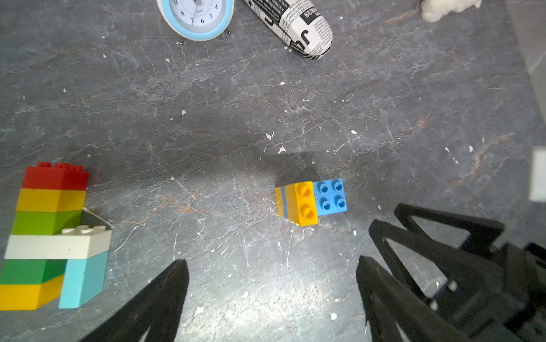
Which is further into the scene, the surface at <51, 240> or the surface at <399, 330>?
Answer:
The surface at <51, 240>
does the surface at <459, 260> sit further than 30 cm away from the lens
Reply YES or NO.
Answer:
NO
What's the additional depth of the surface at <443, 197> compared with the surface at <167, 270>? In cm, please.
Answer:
20.0 cm
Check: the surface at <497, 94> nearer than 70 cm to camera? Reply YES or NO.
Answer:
YES
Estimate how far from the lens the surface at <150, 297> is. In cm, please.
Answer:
6.9 cm
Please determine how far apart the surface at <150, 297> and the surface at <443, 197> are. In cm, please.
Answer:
36.7 cm
